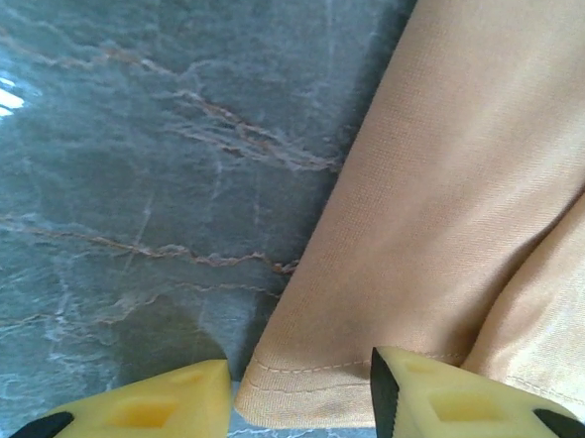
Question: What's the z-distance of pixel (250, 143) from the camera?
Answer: 2.6 in

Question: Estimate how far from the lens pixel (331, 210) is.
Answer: 3.0 in

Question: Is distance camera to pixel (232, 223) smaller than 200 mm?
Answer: Yes

